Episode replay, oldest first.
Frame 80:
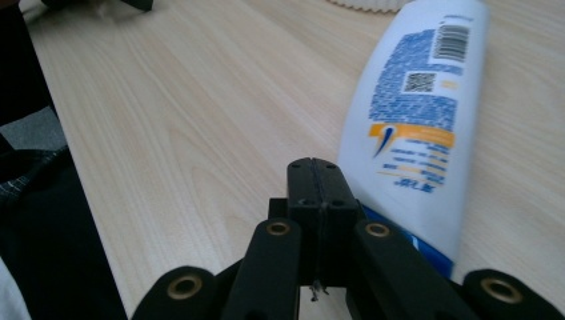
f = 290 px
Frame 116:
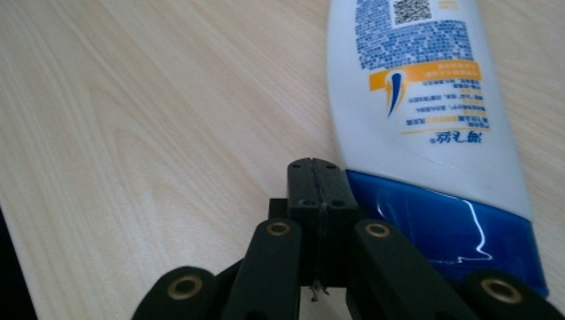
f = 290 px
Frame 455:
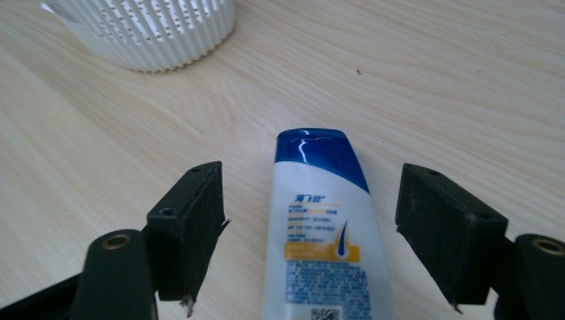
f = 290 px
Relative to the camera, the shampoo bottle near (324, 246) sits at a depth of 5.2 in.
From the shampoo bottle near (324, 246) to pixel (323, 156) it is 1.8 in.
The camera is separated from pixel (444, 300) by 5.9 in.
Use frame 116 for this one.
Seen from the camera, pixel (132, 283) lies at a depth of 4.7 in.
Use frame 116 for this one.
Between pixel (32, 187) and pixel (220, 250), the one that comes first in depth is pixel (220, 250).
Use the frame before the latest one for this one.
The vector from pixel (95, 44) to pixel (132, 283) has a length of 6.0 in.
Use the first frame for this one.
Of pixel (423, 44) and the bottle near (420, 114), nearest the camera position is the bottle near (420, 114).
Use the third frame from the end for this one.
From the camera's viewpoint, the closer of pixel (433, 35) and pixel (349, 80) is pixel (433, 35).
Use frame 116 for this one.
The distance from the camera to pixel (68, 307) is 4.7 in.
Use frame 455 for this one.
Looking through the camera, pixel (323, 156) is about 6.0 in away.
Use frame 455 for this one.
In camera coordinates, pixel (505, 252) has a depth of 2.6 in.
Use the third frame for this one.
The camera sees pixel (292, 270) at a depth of 5.0 in.
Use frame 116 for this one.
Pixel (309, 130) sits 5.3 in from the camera.
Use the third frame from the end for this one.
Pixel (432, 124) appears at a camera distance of 4.9 in.
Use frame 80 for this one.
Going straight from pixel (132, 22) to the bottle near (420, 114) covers 11.5 in.
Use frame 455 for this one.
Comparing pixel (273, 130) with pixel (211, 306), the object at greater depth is pixel (273, 130).
